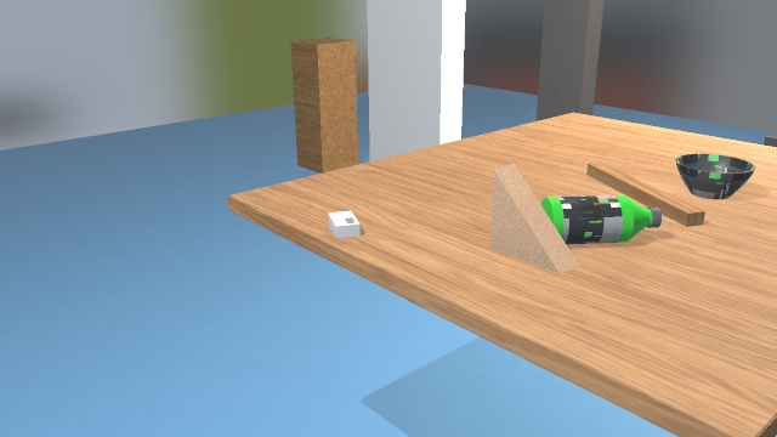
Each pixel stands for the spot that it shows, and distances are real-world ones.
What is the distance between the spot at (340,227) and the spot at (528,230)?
28 cm
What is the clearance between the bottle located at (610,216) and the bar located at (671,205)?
8 cm
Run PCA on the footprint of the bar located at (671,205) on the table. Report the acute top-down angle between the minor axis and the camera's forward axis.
75 degrees
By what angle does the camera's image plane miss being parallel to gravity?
21 degrees
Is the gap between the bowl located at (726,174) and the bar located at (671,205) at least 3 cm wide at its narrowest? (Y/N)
Y
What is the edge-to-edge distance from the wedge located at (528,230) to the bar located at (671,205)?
25 cm
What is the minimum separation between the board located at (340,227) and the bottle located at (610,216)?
27 cm
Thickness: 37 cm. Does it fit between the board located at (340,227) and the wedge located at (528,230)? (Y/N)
N
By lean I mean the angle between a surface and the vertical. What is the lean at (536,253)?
0 degrees
